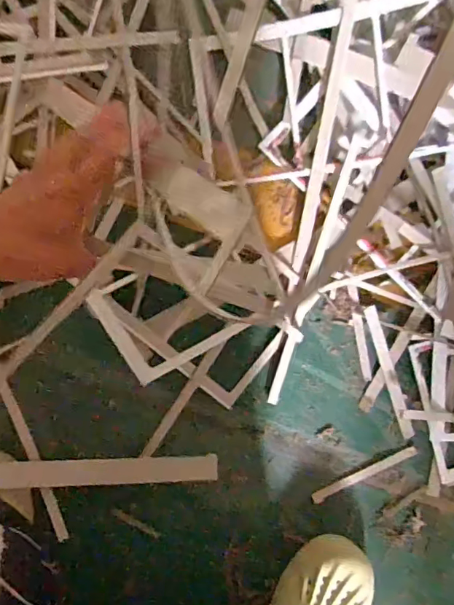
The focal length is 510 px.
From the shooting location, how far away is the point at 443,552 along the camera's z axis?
536mm

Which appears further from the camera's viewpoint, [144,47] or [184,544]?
[144,47]

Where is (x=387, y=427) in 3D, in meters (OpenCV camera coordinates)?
(0.180, 0.143, 0.554)

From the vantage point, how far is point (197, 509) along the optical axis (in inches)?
21.10

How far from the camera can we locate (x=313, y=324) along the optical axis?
57.5 centimetres

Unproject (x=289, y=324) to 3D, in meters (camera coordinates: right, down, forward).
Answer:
(0.068, 0.028, 0.556)

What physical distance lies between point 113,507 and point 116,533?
27 mm

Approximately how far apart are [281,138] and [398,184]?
13.8cm

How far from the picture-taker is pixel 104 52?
0.575m

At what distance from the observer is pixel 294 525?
20.98 inches

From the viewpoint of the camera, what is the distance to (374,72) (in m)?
0.589

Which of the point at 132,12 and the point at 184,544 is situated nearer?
the point at 184,544

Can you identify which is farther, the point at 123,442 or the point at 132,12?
the point at 132,12

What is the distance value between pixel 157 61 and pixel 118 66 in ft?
0.136

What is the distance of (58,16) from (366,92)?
32.5cm

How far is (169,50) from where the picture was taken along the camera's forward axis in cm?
58.9

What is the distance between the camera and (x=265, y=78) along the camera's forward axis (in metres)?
0.616

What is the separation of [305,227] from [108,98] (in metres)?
0.241

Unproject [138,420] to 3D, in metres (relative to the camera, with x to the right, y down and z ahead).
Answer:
(-0.095, 0.130, 0.544)

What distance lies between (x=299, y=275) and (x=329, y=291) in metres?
0.039

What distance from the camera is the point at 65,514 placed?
0.505 meters
